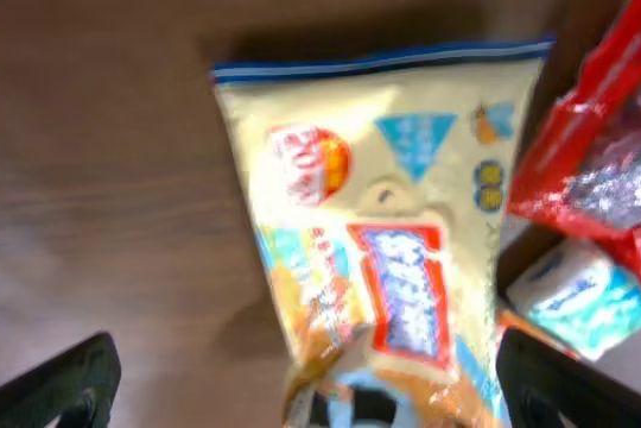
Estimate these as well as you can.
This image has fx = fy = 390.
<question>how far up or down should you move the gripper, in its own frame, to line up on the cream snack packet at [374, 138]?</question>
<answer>up by 2.9 centimetres</answer>
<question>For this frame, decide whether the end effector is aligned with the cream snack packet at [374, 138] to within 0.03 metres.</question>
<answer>no</answer>
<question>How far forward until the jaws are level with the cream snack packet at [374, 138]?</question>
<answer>about 9.0 centimetres</answer>
